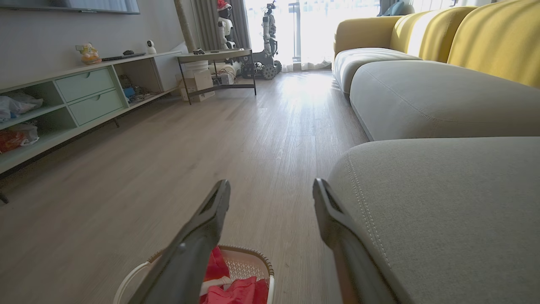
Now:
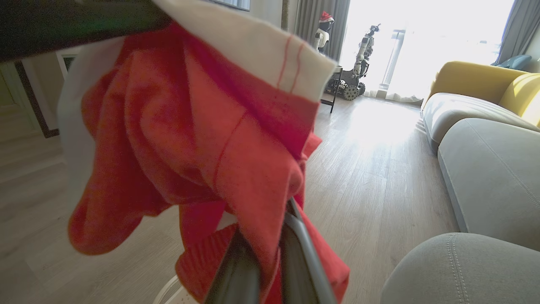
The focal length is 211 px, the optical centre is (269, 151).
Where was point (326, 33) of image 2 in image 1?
[228, 20]
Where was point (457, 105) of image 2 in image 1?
[355, 57]
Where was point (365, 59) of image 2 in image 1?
[272, 37]
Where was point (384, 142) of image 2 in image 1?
[307, 106]
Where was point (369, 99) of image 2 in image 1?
[288, 73]
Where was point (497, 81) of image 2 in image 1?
[383, 28]
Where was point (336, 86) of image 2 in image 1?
[254, 69]
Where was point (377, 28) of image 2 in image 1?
[273, 6]
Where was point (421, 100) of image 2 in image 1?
[331, 63]
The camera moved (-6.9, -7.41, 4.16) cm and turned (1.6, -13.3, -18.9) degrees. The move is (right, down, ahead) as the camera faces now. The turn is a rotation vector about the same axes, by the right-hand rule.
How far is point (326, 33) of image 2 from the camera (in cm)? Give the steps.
In image 1: (228, 20)
Lens distortion: small
Without the rotation = (228, 20) rotated by (-1.6, 13.3, 18.9) degrees = (320, 29)
Parallax in x = 320 - 326 = -6 px, too small to triangulate
Depth ~ 293.0 cm
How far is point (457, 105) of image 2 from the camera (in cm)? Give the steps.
In image 1: (355, 57)
Lens distortion: small
Without the rotation = (355, 57) rotated by (-1.6, 13.3, 18.9) degrees = (448, 96)
Parallax in x = 448 - 457 = -9 px, too small to triangulate
Depth ~ 151.1 cm
